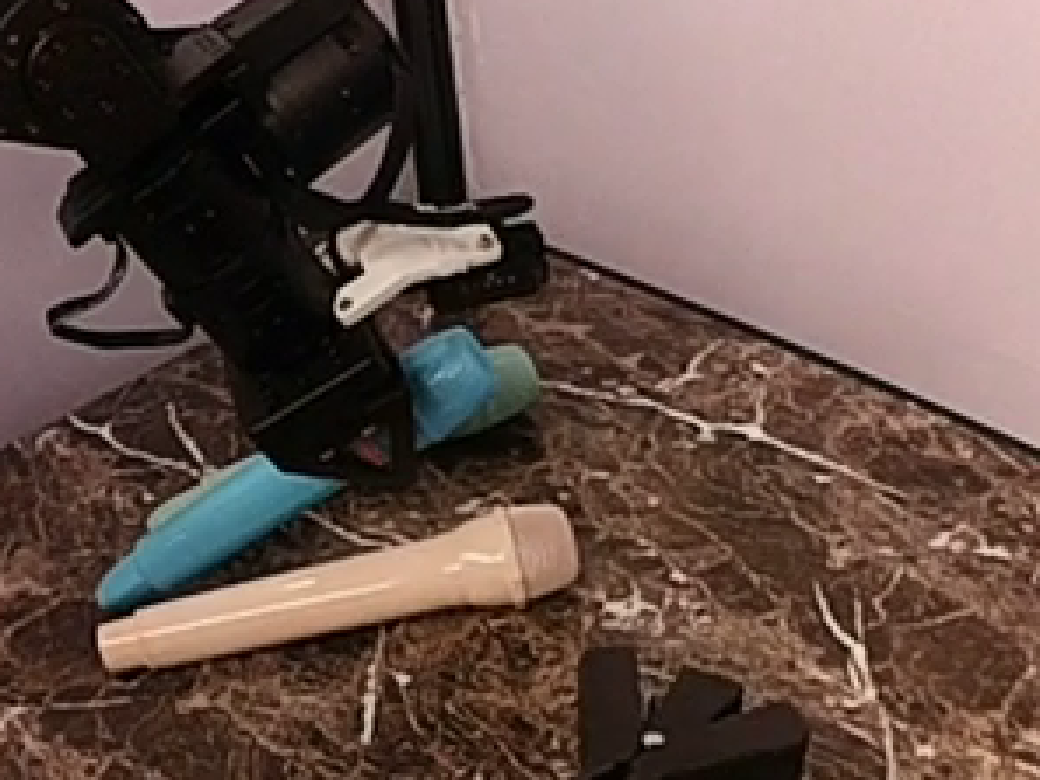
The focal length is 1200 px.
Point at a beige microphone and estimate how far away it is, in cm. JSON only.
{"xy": [505, 557], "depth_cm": 55.2}
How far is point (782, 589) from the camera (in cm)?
57.7
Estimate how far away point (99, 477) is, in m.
0.70
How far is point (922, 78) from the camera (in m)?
0.62
